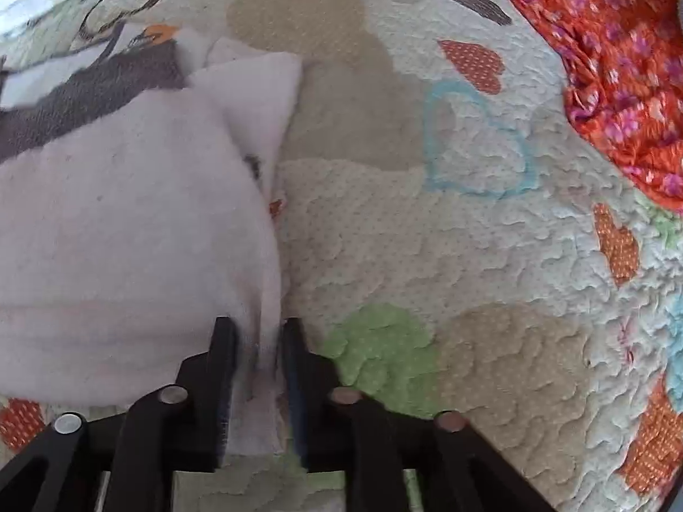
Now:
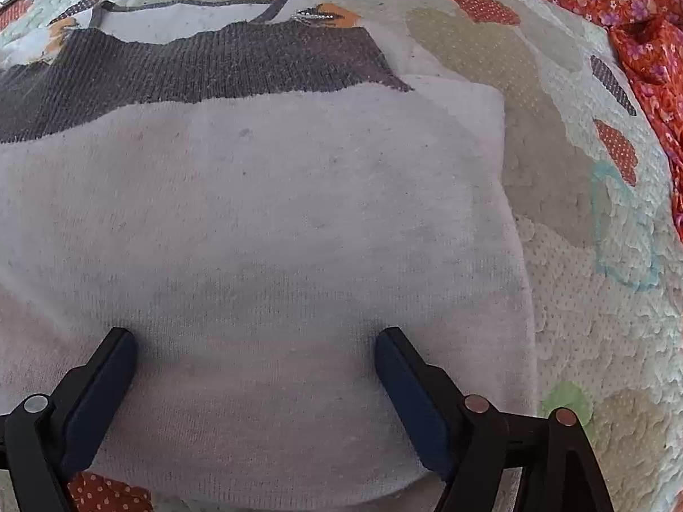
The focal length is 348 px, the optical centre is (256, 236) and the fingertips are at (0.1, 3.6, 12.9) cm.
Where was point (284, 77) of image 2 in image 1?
[94, 109]
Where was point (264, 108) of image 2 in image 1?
[79, 138]
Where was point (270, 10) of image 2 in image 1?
[108, 48]
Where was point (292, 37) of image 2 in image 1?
[111, 70]
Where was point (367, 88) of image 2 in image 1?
[145, 96]
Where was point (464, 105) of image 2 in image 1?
[250, 78]
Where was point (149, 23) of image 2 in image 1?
[29, 84]
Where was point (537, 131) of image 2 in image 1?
[350, 73]
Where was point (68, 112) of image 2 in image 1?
out of view
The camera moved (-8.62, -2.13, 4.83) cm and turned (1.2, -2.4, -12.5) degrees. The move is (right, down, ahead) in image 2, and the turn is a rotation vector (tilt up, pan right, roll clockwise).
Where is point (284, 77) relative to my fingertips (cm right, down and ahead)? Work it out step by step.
Same point in image 1: (94, 109)
Lens distortion: too large to triangulate
Depth by eye ≈ 14.7 cm
Right of the camera ≈ 1.3 cm
Down from the camera ≈ -7.3 cm
Offset = (right, down, depth) − fingertips = (1.3, -7.3, 14.7) − (0.1, 3.6, 12.9) = (1.2, -10.9, 1.8) cm
Between the fingers? no
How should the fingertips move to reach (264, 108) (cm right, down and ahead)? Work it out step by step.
Same point in image 1: (79, 138)
Lens distortion: too large to triangulate
Depth by eye ≈ 14.0 cm
Right of the camera ≈ 0.3 cm
Down from the camera ≈ -5.4 cm
Offset = (right, down, depth) − fingertips = (0.3, -5.4, 14.0) − (0.1, 3.6, 12.9) = (0.2, -9.0, 1.1) cm
Between the fingers? no
